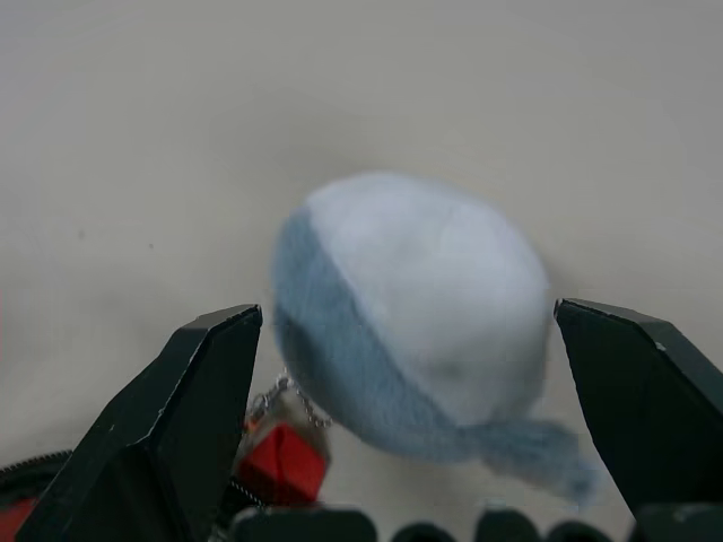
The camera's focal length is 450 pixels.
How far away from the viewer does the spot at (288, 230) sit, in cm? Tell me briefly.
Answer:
The range from the camera to the spot at (288, 230) is 10.2 cm.
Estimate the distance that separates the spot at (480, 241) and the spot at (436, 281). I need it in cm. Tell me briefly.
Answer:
distance from the spot at (480, 241) to the spot at (436, 281) is roughly 1.5 cm
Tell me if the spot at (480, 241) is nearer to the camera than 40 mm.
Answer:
No.
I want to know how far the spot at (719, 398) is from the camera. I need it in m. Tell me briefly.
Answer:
The range from the camera to the spot at (719, 398) is 0.062 m.
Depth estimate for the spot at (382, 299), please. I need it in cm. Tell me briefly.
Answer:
Looking through the camera, the spot at (382, 299) is about 8.6 cm away.
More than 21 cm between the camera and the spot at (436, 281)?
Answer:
No.
